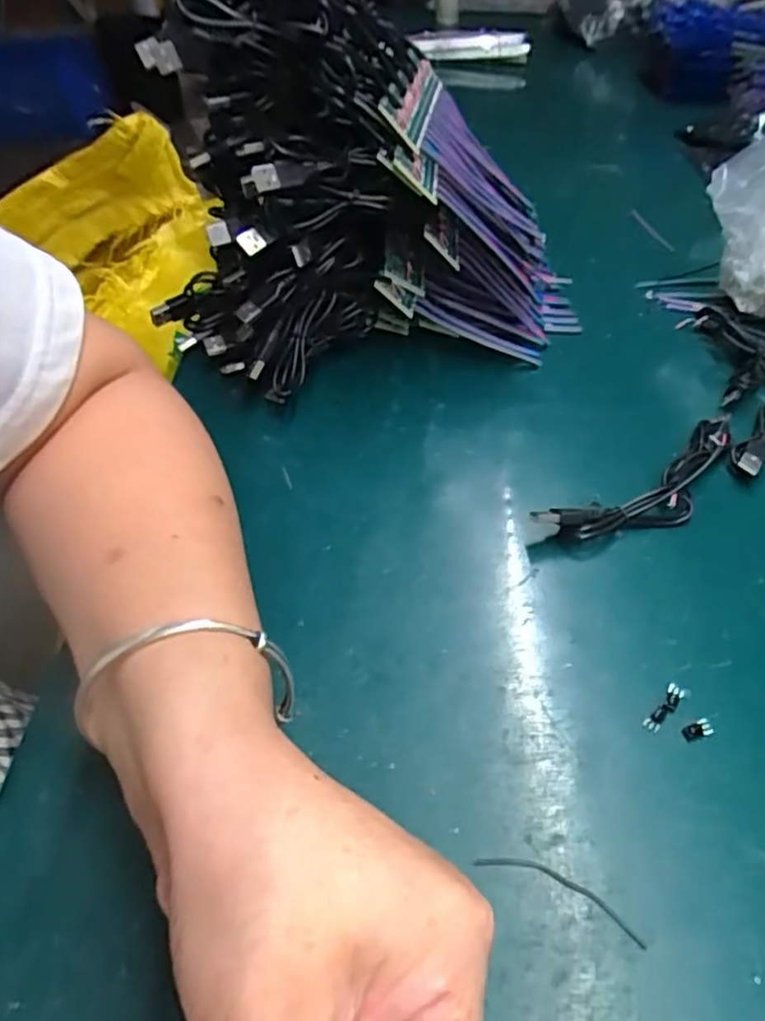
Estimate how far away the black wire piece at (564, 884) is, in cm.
22.9
